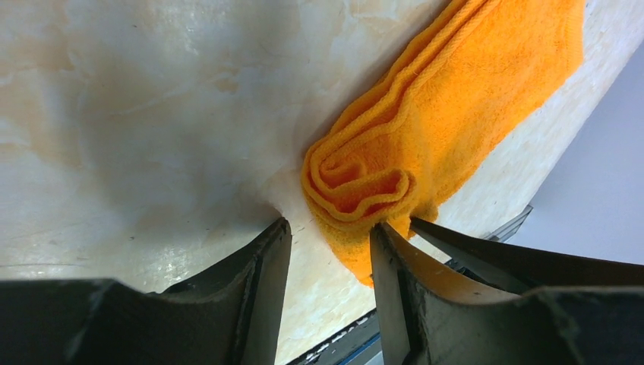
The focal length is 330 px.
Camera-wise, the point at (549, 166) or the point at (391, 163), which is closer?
the point at (391, 163)
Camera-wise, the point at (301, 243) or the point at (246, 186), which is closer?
the point at (246, 186)
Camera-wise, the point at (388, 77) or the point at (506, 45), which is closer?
the point at (388, 77)
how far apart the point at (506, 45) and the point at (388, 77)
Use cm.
around 7.7 cm
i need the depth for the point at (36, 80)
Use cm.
around 6.7 cm
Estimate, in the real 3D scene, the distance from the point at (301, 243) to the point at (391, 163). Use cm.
around 6.3 cm
